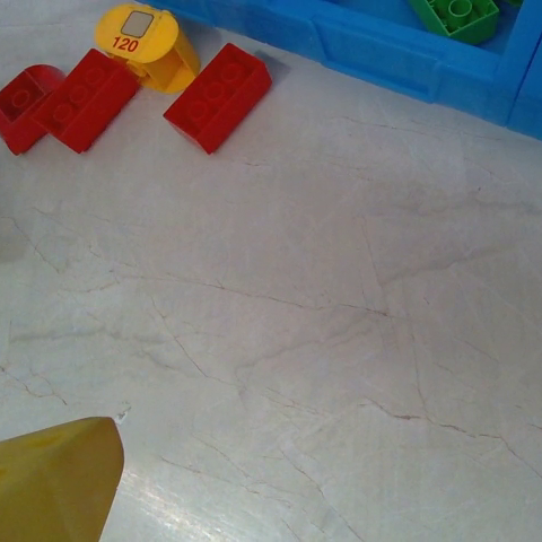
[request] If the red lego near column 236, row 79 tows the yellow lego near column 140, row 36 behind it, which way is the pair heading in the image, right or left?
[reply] Right
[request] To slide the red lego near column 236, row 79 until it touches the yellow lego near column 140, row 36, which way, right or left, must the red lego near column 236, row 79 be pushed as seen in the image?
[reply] Left
